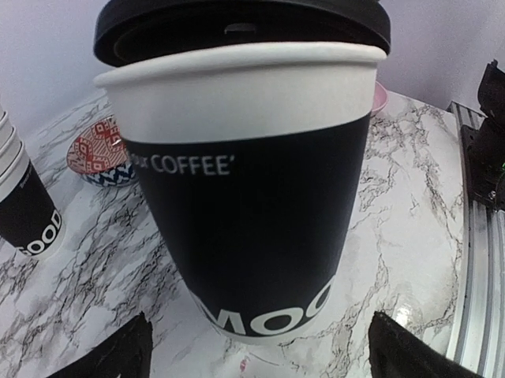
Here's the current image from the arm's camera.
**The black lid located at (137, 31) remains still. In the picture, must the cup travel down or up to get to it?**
Up

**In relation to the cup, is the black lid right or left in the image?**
Left

